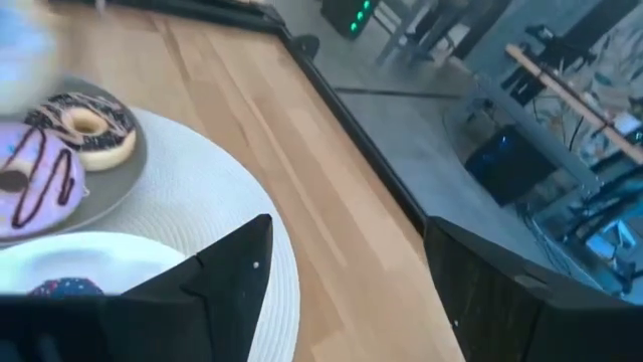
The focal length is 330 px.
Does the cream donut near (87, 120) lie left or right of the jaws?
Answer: left
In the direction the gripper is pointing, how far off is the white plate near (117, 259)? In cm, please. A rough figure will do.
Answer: around 12 cm
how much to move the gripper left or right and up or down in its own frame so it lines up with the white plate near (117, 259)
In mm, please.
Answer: 168 mm to the left; 91 mm down
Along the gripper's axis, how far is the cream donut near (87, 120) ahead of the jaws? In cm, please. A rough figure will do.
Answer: around 20 cm
